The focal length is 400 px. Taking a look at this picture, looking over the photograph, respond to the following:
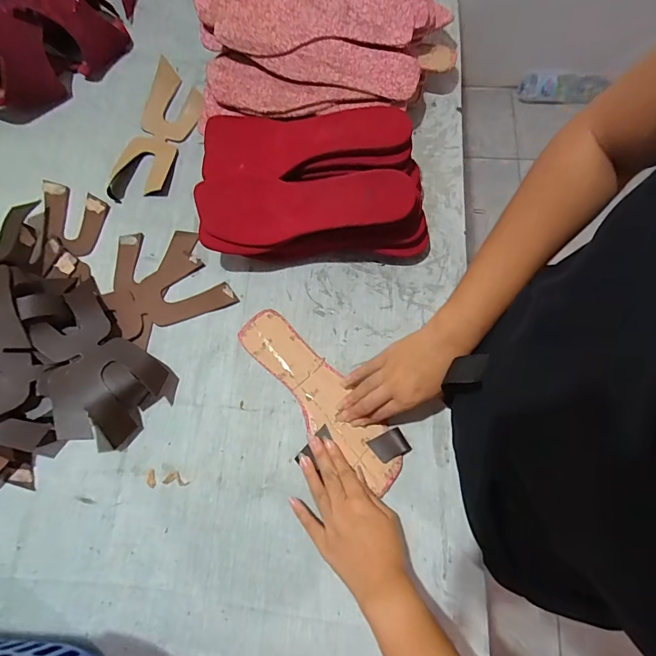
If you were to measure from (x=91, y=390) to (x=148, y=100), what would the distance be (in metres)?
0.410

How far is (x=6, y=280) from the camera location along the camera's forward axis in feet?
1.418

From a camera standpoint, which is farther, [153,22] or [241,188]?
[153,22]

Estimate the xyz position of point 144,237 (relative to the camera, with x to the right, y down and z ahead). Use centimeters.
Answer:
(-23.5, -11.6, 51.5)

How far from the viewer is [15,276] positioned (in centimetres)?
44.2

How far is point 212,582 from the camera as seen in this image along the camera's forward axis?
40.8 cm

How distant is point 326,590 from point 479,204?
1.259m

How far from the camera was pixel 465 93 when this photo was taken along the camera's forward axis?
4.690ft

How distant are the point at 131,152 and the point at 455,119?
0.442m

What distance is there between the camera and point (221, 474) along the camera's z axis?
434 millimetres

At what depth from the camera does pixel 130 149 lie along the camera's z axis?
0.540 metres

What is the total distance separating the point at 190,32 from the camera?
1.928 ft

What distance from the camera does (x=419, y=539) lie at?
41.0 centimetres

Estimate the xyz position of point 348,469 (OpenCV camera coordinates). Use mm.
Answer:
(21, 147, 416)

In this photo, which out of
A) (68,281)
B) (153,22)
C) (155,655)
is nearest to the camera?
(155,655)

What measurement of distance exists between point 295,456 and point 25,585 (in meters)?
0.303

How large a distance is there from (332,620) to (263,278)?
374mm

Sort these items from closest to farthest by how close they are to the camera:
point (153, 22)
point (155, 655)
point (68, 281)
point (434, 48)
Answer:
point (155, 655)
point (68, 281)
point (434, 48)
point (153, 22)

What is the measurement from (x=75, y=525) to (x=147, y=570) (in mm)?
90

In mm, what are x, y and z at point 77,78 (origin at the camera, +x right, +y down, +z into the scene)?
(-359, -357, 575)

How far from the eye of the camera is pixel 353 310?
0.484 meters

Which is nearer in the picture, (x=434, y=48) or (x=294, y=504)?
(x=294, y=504)
